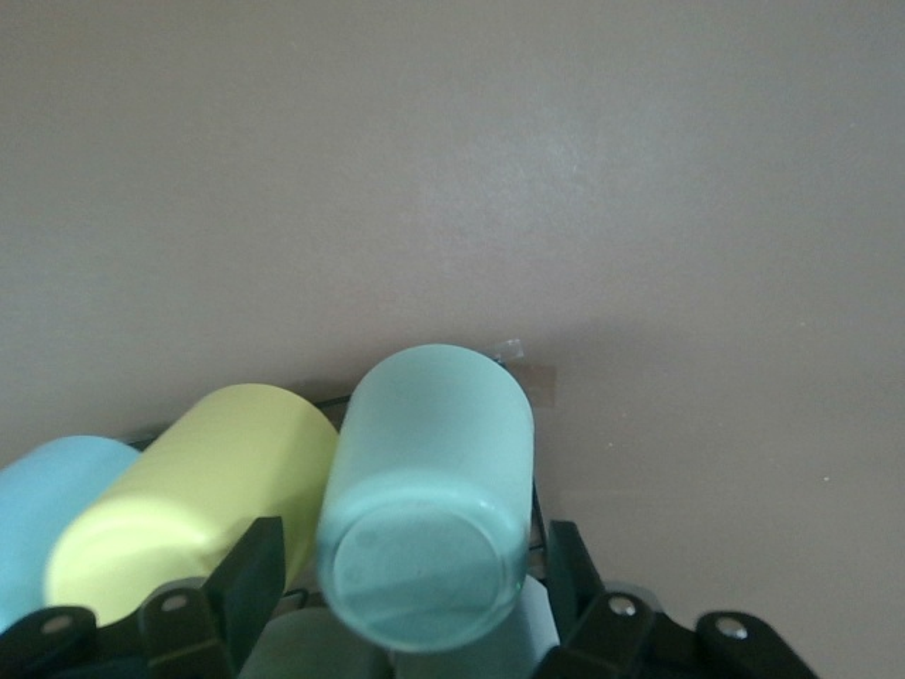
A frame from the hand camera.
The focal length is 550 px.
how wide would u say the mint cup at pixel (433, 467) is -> about 0.056 metres
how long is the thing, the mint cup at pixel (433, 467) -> about 0.099 metres
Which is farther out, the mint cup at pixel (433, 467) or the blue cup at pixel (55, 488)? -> the blue cup
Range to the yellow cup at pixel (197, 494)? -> about 0.147 metres
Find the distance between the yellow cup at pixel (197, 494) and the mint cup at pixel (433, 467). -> about 0.065 metres
